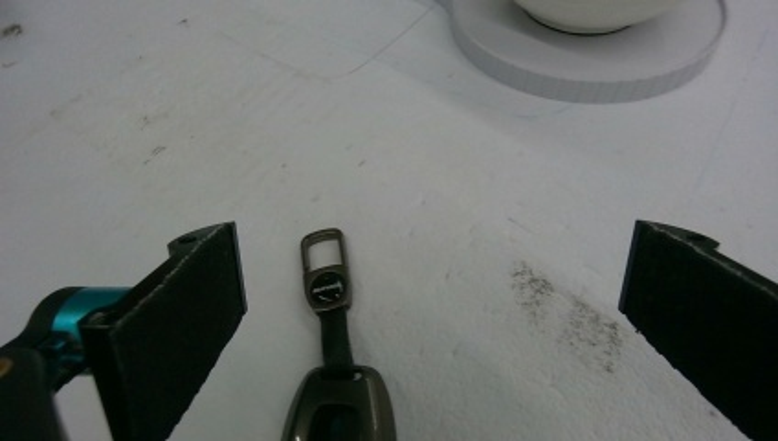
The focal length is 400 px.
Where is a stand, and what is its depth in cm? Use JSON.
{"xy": [586, 56], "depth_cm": 23.3}
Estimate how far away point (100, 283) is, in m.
0.191
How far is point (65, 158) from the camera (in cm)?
24.3
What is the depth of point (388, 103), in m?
0.244
